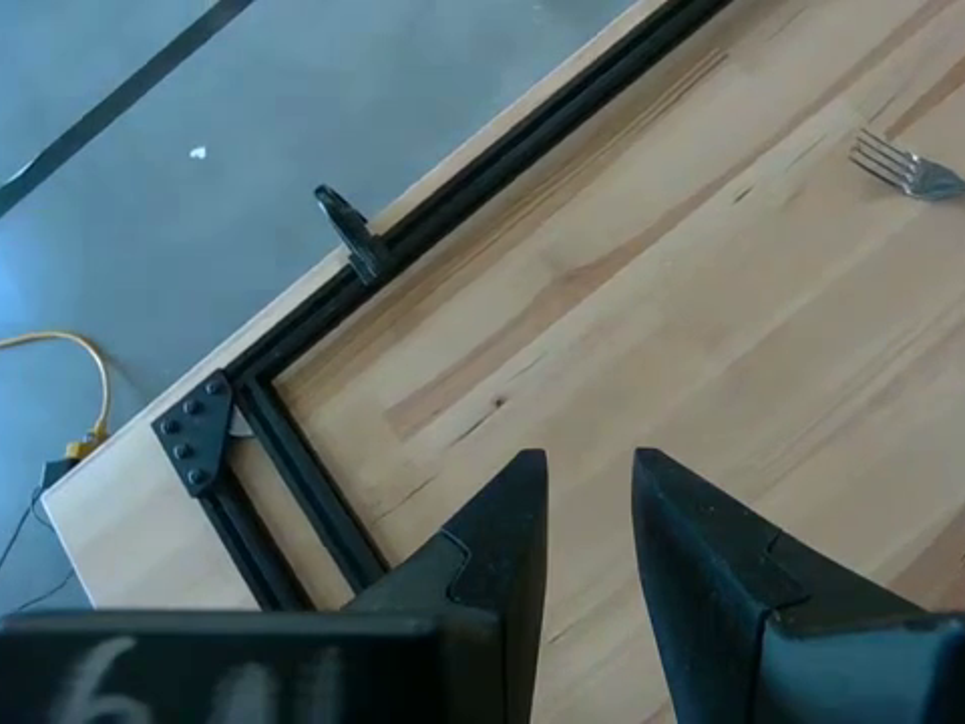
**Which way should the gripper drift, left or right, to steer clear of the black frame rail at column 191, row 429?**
right

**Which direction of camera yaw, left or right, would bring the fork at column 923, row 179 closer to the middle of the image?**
right

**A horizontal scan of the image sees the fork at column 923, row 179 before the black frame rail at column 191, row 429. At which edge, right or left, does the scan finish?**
left

